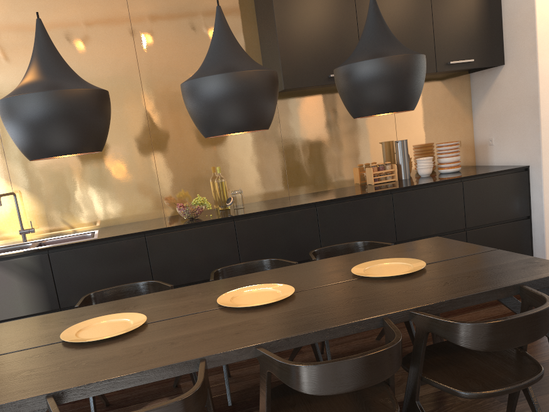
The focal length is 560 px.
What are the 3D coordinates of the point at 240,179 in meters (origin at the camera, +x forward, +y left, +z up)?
(4.68, 0.28, 0.22)

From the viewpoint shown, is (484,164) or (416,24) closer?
(416,24)

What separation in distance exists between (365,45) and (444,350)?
135 cm

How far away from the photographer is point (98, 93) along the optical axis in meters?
2.13

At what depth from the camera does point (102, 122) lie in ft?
7.08

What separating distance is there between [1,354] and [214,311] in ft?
2.84

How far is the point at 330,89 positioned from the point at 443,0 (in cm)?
111

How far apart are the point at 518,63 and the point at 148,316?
373 cm

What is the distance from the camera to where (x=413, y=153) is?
16.8ft

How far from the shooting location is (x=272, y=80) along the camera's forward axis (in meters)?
2.29

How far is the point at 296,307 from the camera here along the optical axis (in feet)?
7.43

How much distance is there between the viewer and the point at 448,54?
4612 mm

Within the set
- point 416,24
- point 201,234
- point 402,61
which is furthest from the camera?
point 416,24

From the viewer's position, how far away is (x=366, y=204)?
13.9ft

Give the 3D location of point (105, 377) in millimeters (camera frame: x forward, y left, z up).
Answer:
(1779, 554, -561)

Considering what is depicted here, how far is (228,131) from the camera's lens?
227 cm

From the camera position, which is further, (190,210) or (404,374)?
(190,210)

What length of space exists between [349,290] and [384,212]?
1973 mm

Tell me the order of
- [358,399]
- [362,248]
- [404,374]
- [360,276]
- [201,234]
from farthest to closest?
[201,234] → [362,248] → [404,374] → [360,276] → [358,399]

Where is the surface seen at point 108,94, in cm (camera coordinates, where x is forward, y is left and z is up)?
(222, 65, 43)

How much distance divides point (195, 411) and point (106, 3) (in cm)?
357

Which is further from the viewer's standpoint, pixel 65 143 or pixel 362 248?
pixel 362 248

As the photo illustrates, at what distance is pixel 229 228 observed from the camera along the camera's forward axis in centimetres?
396
